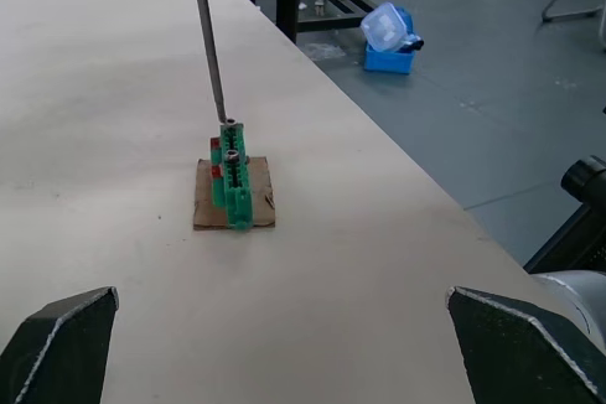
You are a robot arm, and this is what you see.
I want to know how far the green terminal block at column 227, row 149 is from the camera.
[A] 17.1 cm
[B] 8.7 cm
[A] 17.1 cm
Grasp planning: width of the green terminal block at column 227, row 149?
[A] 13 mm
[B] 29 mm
[A] 13 mm
